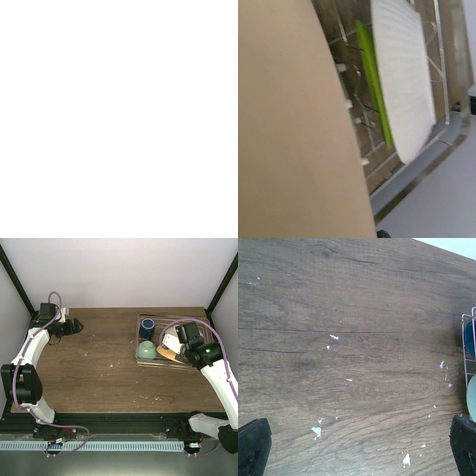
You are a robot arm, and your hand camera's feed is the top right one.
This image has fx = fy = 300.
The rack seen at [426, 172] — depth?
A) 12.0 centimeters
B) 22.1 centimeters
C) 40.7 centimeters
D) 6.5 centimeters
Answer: C
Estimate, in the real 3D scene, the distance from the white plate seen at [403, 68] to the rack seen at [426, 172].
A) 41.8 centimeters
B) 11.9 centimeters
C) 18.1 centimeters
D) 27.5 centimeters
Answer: C
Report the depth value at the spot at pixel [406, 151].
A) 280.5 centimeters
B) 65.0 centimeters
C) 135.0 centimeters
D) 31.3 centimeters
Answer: D
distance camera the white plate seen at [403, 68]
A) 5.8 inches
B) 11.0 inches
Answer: B
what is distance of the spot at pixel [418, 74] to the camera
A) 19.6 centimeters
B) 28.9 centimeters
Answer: B
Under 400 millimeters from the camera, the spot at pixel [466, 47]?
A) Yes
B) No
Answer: B
